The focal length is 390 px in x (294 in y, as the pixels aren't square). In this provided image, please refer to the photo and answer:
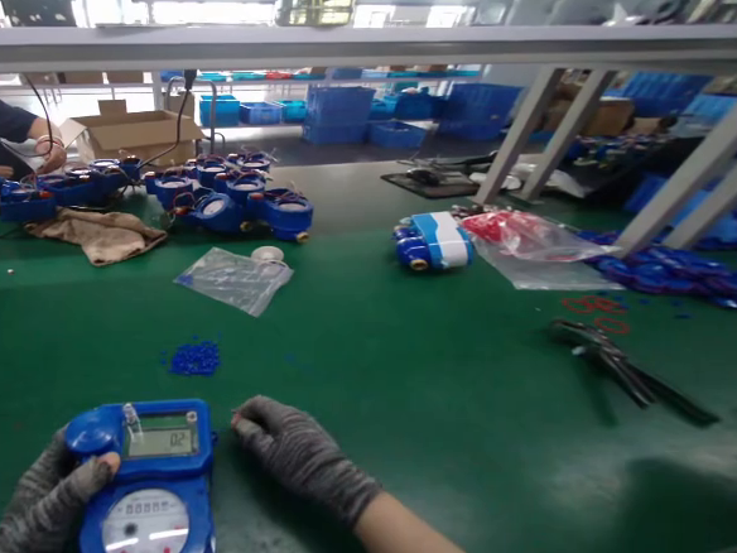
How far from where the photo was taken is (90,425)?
0.267 metres

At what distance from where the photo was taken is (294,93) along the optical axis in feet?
16.120

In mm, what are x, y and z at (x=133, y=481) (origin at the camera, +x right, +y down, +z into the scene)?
(-164, 198, 266)

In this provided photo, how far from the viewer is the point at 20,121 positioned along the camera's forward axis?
0.820m

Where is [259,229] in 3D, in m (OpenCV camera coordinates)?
(-0.212, -0.125, 0.787)

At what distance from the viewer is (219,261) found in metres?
0.656

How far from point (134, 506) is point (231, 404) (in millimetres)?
189

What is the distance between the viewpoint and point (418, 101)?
6028mm

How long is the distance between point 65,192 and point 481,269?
0.893 meters

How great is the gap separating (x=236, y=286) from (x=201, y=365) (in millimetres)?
185

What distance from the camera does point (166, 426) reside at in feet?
1.017

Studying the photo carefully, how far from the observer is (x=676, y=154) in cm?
126.1

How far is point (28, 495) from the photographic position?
231 mm

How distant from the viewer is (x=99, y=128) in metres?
2.153

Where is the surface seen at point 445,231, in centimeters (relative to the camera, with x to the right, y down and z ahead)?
(12.5, -10.9, 80.5)
